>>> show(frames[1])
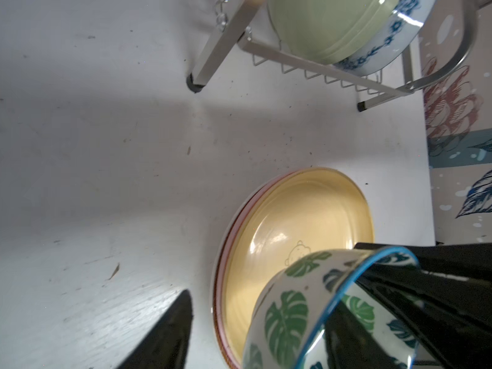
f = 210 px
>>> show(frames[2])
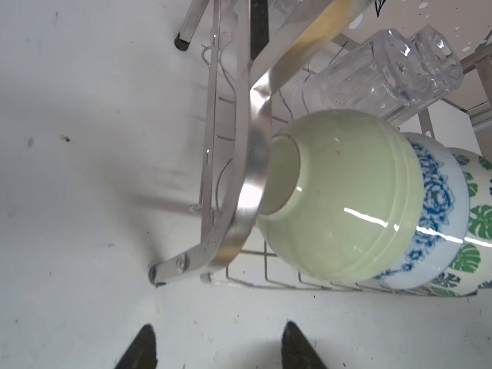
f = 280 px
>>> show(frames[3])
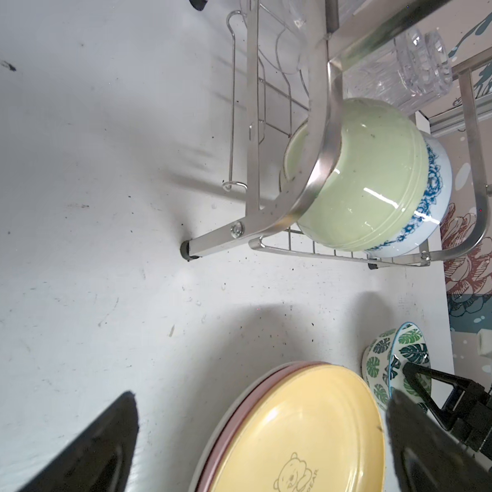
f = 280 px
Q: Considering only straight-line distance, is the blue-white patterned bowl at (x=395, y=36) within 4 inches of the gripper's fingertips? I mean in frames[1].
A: No.
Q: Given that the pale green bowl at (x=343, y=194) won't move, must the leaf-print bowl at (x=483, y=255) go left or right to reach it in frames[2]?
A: Left.
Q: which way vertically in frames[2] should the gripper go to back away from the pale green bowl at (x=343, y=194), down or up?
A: Down.
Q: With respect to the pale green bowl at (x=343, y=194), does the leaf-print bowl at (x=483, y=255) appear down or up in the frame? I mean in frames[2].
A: Down.
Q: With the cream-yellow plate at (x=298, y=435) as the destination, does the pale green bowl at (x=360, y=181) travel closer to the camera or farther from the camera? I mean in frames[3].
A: Farther.
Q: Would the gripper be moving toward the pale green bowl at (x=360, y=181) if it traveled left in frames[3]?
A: No.
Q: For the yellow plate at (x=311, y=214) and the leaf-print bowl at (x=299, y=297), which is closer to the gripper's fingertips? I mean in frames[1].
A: The leaf-print bowl.
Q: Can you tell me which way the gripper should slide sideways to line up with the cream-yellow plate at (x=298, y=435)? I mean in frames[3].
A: Right.
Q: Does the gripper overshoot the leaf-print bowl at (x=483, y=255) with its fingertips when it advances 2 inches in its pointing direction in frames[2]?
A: No.
